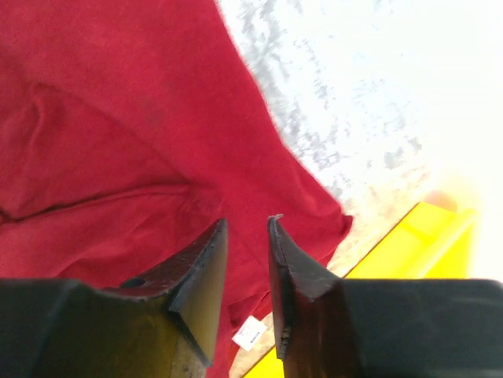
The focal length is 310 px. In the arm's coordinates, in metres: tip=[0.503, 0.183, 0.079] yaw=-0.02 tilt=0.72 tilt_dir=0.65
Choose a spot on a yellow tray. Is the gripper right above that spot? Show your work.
Yellow tray: pixel (428, 246)
Spot straight below the gripper: (202, 187)
Gap right in the picture ≈ 0.240 m
Gap up in the picture ≈ -0.124 m
Picture right, in the arm's axes = (cos(yaw), sin(yaw)) = (cos(-0.02), sin(-0.02)) = (1.000, -0.020)
Picture up, in the arm's axes = (-sin(yaw), cos(yaw)) = (0.020, 1.000)
Move = gap right × picture right + gap up × picture up = 0.240 × (1.000, -0.020) + (-0.124) × (0.020, 1.000) = (0.238, -0.129) m
Target = tip + move = (0.503, 0.183) + (0.238, -0.129) = (0.741, 0.054) m
Distance to move = √(0.238² + (-0.129)²) = 0.271 m
Lined up (within 0.02 m)? 0.271 ≥ 0.02, so no
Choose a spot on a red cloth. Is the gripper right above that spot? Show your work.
Red cloth: pixel (138, 135)
Spot straight below the gripper: (202, 187)
Gap right in the picture ≈ -0.032 m
Gap up in the picture ≈ 0.037 m
Picture right, in the arm's axes = (cos(yaw), sin(yaw)) = (cos(-0.02), sin(-0.02)) = (1.000, -0.020)
Picture up, in the arm's axes = (-sin(yaw), cos(yaw)) = (0.020, 1.000)
Move = gap right × picture right + gap up × picture up = -0.032 × (1.000, -0.020) + 0.037 × (0.020, 1.000) = (-0.031, 0.038) m
Target = tip + move = (0.503, 0.183) + (-0.031, 0.038) = (0.472, 0.221) m
Distance to move = √((-0.031)² + 0.038²) = 0.049 m
Lined up (within 0.02 m)? 0.049 ≥ 0.02, so no
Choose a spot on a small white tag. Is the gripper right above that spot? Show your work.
Small white tag: pixel (252, 328)
Spot straight below the gripper: (202, 187)
Gap right in the picture ≈ 0.035 m
Gap up in the picture ≈ -0.150 m
Picture right, in the arm's axes = (cos(yaw), sin(yaw)) = (cos(-0.02), sin(-0.02)) = (1.000, -0.020)
Picture up, in the arm's axes = (-sin(yaw), cos(yaw)) = (0.020, 1.000)
Move = gap right × picture right + gap up × picture up = 0.035 × (1.000, -0.020) + (-0.150) × (0.020, 1.000) = (0.032, -0.151) m
Target = tip + move = (0.503, 0.183) + (0.032, -0.151) = (0.535, 0.032) m
Distance to move = √(0.032² + (-0.151)²) = 0.154 m
Lined up (within 0.02 m)? 0.154 ≥ 0.02, so no
